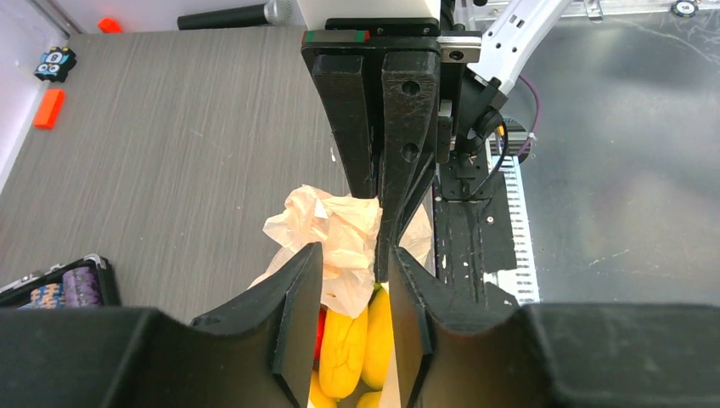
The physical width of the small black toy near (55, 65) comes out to 6.0 centimetres.
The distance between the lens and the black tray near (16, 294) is 49.0 centimetres.
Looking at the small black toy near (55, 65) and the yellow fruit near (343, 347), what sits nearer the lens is the yellow fruit.
